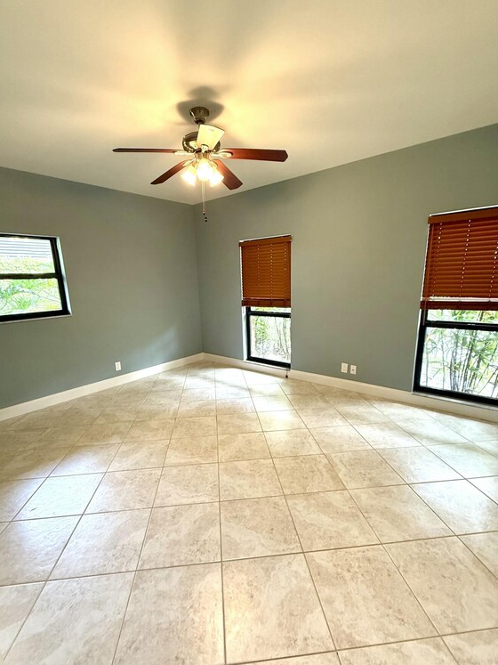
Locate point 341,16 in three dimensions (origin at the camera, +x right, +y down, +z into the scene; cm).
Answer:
(44, -151, 152)

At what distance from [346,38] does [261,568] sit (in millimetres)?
2766

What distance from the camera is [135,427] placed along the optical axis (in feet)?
9.14

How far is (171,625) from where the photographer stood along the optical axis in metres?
1.14

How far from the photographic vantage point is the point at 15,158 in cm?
277

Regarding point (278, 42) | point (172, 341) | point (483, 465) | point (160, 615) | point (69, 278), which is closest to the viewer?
point (160, 615)

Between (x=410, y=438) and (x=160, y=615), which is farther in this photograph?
(x=410, y=438)

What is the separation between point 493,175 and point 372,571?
310cm

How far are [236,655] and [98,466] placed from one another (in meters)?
1.65

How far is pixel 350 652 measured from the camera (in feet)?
3.43

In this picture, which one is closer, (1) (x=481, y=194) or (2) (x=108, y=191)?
(1) (x=481, y=194)

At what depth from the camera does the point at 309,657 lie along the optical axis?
1.03 metres

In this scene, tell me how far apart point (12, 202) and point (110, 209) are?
103cm

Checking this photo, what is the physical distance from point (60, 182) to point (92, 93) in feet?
5.88

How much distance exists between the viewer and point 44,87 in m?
1.87

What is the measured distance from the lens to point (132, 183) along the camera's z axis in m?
3.60

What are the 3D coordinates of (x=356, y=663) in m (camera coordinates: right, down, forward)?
(0.40, 1.24, 1.01)

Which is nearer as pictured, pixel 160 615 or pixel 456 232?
pixel 160 615

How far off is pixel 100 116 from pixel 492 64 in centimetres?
255

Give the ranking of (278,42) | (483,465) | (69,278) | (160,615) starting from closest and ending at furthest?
(160,615), (278,42), (483,465), (69,278)

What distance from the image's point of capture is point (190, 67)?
5.80 feet

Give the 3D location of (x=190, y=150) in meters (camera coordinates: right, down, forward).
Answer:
(-0.43, -1.33, 2.22)

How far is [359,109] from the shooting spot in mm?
2278
